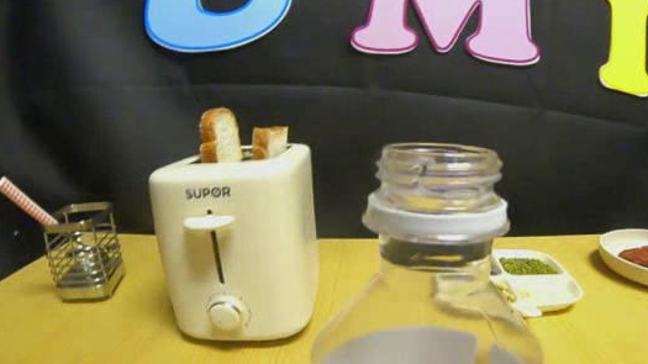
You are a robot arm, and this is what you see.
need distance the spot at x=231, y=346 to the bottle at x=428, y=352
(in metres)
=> about 0.27m
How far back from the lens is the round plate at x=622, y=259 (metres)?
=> about 0.38m
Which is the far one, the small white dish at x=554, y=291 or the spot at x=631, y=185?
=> the spot at x=631, y=185
